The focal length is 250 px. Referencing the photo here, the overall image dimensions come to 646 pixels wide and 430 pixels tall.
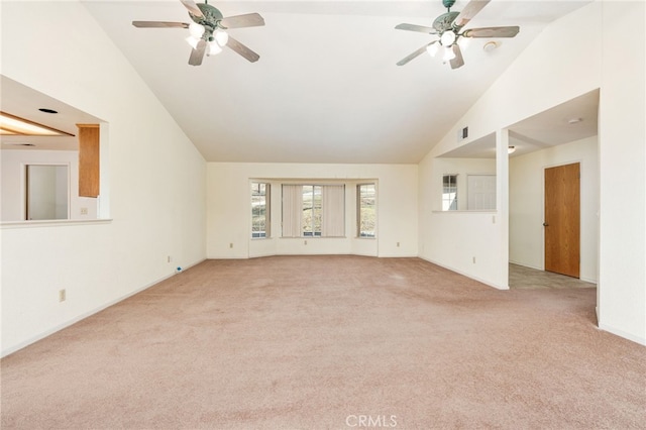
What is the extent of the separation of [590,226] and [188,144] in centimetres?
730

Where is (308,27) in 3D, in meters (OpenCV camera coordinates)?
(-0.17, -2.21, 2.97)

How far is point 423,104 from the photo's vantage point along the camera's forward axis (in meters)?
4.18

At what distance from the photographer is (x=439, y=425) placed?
1.32 m

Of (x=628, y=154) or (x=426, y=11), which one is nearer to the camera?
(x=628, y=154)

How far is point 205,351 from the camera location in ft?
6.63

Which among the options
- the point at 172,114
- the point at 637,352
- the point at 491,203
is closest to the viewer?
the point at 637,352

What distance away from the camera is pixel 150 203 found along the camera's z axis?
3.83m

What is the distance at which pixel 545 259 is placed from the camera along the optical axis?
488 centimetres

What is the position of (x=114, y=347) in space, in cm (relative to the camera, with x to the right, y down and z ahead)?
(-172, 110, 209)

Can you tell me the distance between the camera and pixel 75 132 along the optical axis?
11.7 ft

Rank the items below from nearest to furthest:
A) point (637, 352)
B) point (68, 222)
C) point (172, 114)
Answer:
point (637, 352), point (68, 222), point (172, 114)

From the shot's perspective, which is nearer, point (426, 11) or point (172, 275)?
point (426, 11)

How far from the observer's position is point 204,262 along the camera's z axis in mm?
5648

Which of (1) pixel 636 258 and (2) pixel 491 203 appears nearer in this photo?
(1) pixel 636 258

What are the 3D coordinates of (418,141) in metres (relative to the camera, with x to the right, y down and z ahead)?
(2.01, -1.54, 5.32)

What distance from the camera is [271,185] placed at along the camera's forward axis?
22.1 feet

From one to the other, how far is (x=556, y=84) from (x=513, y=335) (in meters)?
2.78

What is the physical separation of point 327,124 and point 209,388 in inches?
167

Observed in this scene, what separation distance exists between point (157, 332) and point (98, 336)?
0.49 meters

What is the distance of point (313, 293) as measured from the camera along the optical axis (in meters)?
3.53

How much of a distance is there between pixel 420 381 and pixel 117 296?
138 inches

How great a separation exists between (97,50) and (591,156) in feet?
23.3
